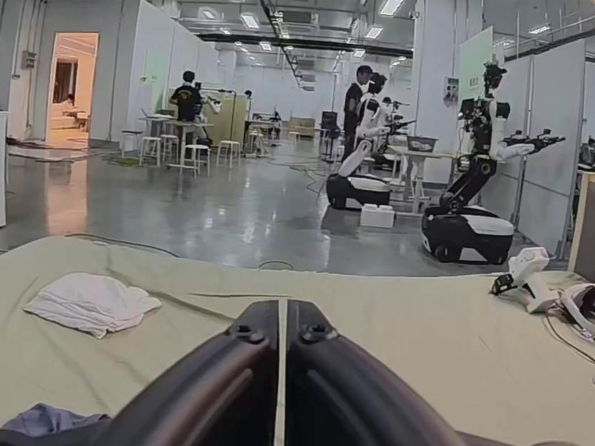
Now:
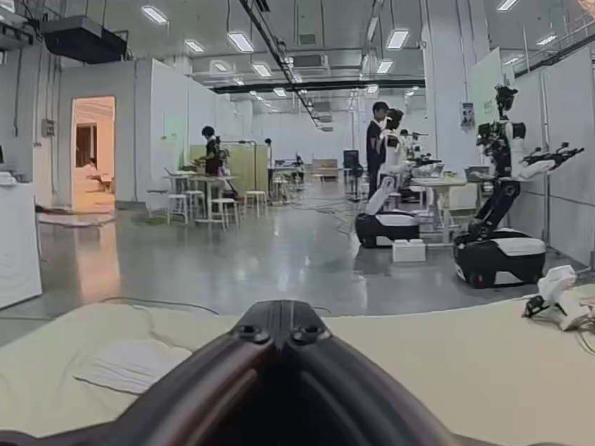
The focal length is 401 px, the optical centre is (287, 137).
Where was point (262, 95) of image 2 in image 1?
[247, 46]
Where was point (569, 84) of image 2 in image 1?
[557, 75]
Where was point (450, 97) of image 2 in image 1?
[436, 70]
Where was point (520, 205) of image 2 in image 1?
[493, 185]
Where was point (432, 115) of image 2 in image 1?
[416, 86]
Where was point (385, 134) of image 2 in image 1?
[366, 97]
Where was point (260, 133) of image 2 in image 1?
[240, 84]
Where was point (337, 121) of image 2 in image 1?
[320, 82]
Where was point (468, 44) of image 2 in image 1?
[461, 21]
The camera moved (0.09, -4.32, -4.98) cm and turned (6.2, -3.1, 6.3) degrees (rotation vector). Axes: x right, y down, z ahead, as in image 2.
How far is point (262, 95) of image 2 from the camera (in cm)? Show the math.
Match in image 1: (247, 46)
Lens distortion: small
With the camera's turn undone = (247, 46) rotated by (-6.2, 3.1, -6.3) degrees = (262, 95)
Disparity in x = 262 - 262 = 0 px, too small to triangulate
Depth by eye: about 837.0 cm
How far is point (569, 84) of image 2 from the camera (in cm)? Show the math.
Match in image 1: (557, 75)
Lens distortion: too large to triangulate
Depth by eye: about 286.7 cm
